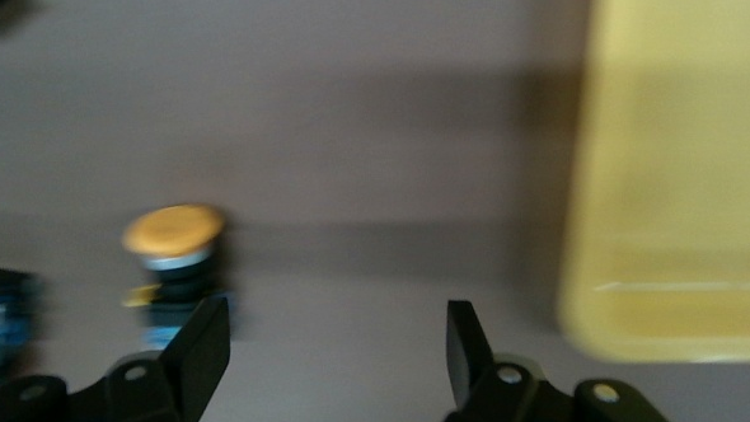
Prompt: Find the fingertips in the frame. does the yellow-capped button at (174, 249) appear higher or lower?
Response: higher

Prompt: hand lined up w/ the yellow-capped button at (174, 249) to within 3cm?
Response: no

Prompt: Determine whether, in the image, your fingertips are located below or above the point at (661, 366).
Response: above

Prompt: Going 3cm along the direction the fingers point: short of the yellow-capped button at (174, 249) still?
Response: yes

